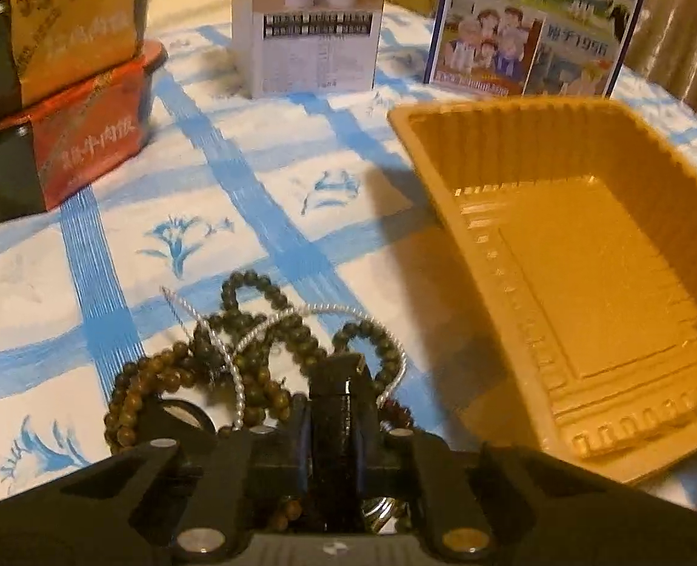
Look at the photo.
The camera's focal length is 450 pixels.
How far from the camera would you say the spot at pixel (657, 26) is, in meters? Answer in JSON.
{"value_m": 1.261}
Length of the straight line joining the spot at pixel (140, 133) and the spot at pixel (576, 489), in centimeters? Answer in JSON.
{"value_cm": 37.8}
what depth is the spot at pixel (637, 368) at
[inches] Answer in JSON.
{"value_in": 9.0}
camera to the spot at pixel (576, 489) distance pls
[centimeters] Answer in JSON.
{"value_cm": 7.1}
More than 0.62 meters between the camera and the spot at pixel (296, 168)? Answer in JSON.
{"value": false}
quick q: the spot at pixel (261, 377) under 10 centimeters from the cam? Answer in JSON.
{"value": false}
